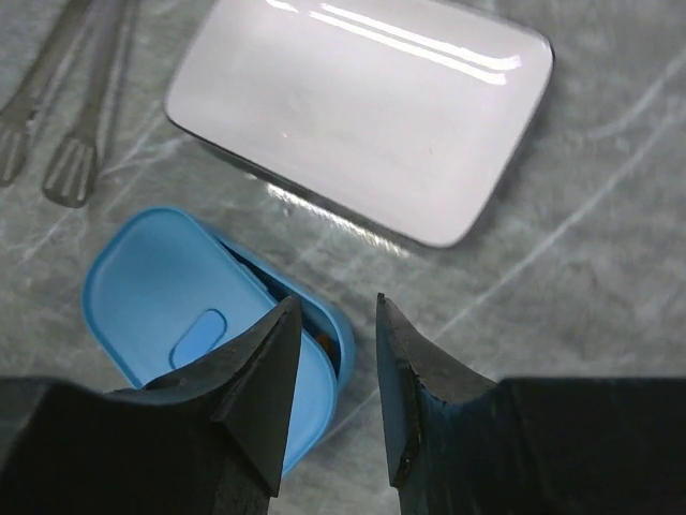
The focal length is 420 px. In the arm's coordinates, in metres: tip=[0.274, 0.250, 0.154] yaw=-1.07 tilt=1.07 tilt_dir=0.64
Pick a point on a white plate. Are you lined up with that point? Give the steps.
White plate: at (391, 106)
Where the gripper would land if lowered vertically: (397, 319)
Error right in the image ~ 0.002 m
Error up in the image ~ 0.147 m
Image right, in the arm's axes = (cos(yaw), sin(yaw)) = (cos(-1.07), sin(-1.07)) = (0.480, -0.877)
Image up, in the arm's axes = (-sin(yaw), cos(yaw)) = (0.877, 0.480)
Move = error right * image right + error up * image up = 0.002 * (0.480, -0.877) + 0.147 * (0.877, 0.480) = (0.130, 0.069) m
Target = tip + move = (0.274, 0.250) + (0.130, 0.069) = (0.404, 0.319) m
Distance to move = sqrt(0.130**2 + 0.069**2) = 0.147 m
Lined up (within 0.02 m)? 0.147 >= 0.02, so no
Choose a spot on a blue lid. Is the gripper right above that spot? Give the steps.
Blue lid: at (167, 295)
Where the gripper would land if lowered vertically: (397, 319)
Error right in the image ~ -0.140 m
Error up in the image ~ 0.014 m
Image right, in the arm's axes = (cos(yaw), sin(yaw)) = (cos(-1.07), sin(-1.07)) = (0.480, -0.877)
Image up, in the arm's axes = (-sin(yaw), cos(yaw)) = (0.877, 0.480)
Move = error right * image right + error up * image up = -0.140 * (0.480, -0.877) + 0.014 * (0.877, 0.480) = (-0.055, 0.130) m
Target = tip + move = (0.274, 0.250) + (-0.055, 0.130) = (0.219, 0.380) m
Distance to move = sqrt((-0.055)**2 + 0.130**2) = 0.141 m
Lined up (within 0.02 m)? 0.141 >= 0.02, so no
